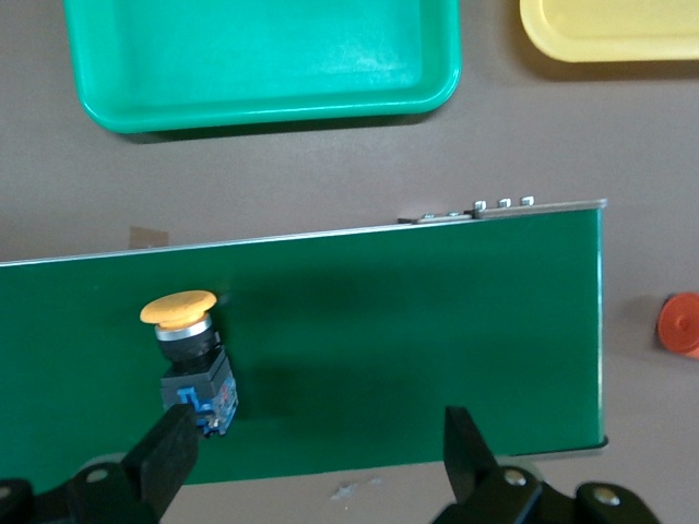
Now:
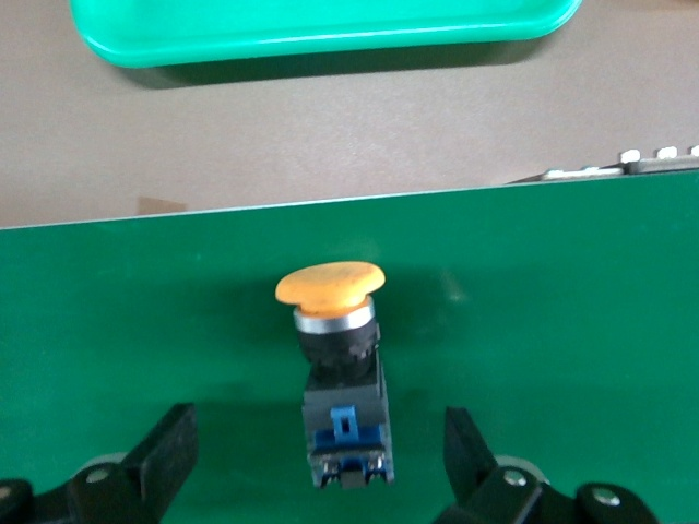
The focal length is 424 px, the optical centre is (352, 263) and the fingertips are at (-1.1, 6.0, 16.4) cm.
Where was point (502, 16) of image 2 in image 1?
[401, 94]
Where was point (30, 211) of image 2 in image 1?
[41, 237]
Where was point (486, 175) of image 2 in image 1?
[397, 207]
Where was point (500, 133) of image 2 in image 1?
[407, 176]
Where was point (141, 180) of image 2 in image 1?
[131, 213]
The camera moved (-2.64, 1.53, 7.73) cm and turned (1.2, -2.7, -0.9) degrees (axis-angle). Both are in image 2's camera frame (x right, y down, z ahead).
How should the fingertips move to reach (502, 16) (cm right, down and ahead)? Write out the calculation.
Same point in image 1: (401, 94)
Lens distortion: small
With the camera's turn undone = (401, 94) rotated by (-1.2, 2.7, 0.9) degrees = (423, 104)
Disparity in y = 104 - 16 = 88 px
Pixels from centre = 104 - 263 = -159 px
Depth = (focal length * move down - pixels from centre * move ahead) / disparity = (424 * 1.53 - (-159) * 7.73) / 88 = (648.72 - (-1229.07)) / 88 = 1877.79 / 88 = 21.3 cm
Right of the camera ≈ 7.7 cm
Down from the camera ≈ -12.5 cm
From the fingertips = (right, down, depth) - fingertips = (7.7, -12.5, 21.3) - (-1.1, 6.0, 16.4) = (8.8, -18.5, 4.9) cm
If I closed now, would that point be between the fingertips? no
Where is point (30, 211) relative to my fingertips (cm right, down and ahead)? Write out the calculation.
Same point in image 1: (41, 237)
Lens distortion: small
With the camera's turn undone = (41, 237) rotated by (-1.2, 2.7, 0.9) degrees = (71, 242)
Disparity in x = 71 - 30 = 41 px
Pixels from centre = 71 - 352 = -281 px
Depth = (focal length * move right - pixels from centre * move ahead) / disparity = (424 * (-2.64) - (-281) * 7.73) / 41 = (-1119.36 - (-2172.13)) / 41 = 1052.77 / 41 = 25.7 cm
Right of the camera ≈ -19.8 cm
Down from the camera ≈ -3.2 cm
From the fingertips = (right, down, depth) - fingertips = (-19.8, -3.2, 25.7) - (-1.1, 6.0, 16.4) = (-18.7, -9.2, 9.3) cm
If I closed now, would that point be between the fingertips? no
